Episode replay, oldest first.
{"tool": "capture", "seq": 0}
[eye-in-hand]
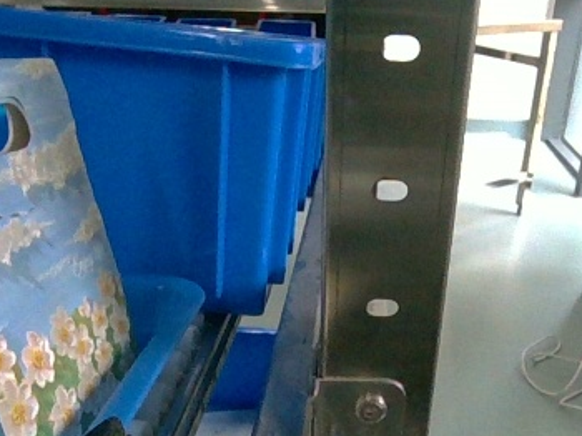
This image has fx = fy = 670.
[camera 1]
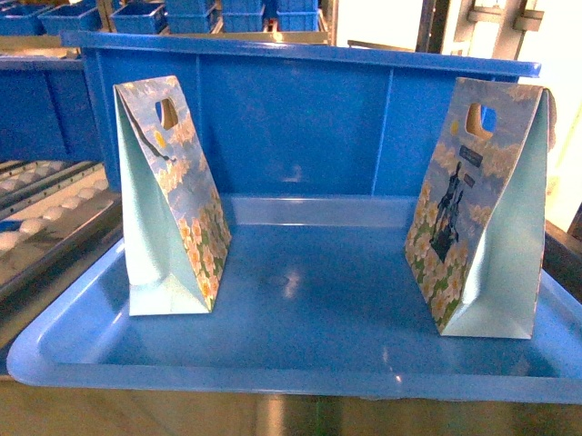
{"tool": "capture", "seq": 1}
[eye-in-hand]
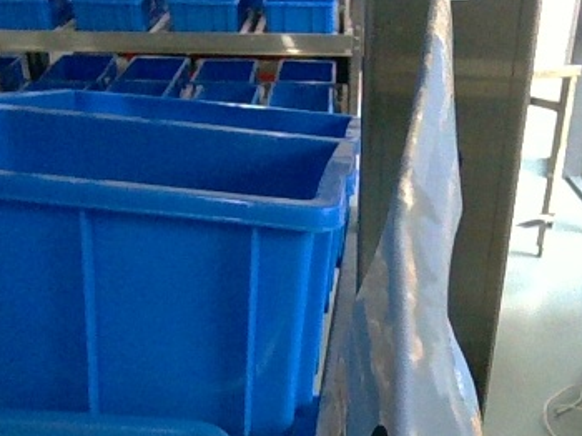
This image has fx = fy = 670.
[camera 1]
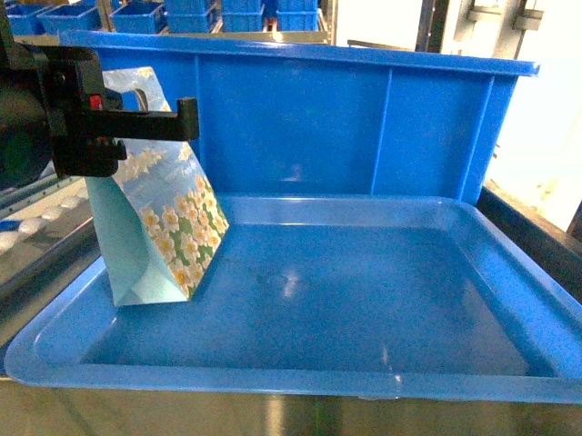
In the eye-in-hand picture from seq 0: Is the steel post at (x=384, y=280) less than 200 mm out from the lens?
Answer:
No.
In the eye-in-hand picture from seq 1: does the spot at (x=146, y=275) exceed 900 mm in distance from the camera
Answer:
No.
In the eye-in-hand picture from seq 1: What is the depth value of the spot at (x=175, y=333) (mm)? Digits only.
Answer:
404
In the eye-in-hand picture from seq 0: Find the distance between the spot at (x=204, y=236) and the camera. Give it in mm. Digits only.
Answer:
412
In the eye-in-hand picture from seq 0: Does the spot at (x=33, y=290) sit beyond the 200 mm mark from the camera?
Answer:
Yes.
